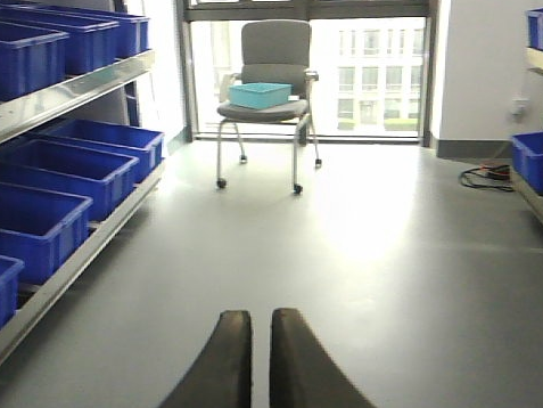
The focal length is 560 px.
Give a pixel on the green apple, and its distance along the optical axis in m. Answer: This photo doesn't show any green apple.
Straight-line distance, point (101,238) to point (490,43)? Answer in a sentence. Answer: The straight-line distance between point (101,238) and point (490,43) is 2.41 m.
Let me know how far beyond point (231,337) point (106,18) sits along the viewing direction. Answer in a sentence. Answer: The extra depth of point (106,18) over point (231,337) is 2.03 m.
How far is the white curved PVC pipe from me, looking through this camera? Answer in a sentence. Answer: I can't see the white curved PVC pipe here.
